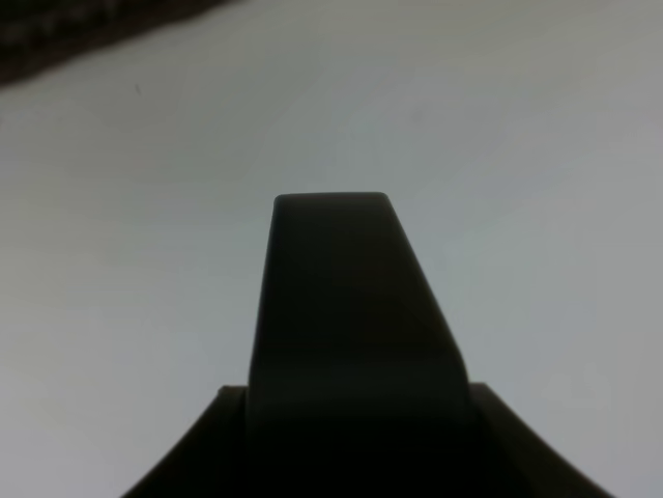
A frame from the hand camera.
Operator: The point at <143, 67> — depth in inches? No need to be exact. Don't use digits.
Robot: Eleven inches.
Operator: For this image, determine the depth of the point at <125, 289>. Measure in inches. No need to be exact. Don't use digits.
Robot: Twelve inches.
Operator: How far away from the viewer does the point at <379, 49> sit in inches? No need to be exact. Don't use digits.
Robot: Eleven inches.
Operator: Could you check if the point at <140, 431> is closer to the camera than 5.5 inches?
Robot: No.
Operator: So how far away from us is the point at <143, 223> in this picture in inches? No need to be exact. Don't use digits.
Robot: Twelve inches.
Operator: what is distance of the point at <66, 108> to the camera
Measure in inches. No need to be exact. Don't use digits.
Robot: Eleven inches.
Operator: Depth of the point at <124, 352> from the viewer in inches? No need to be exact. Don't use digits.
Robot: Thirteen inches.
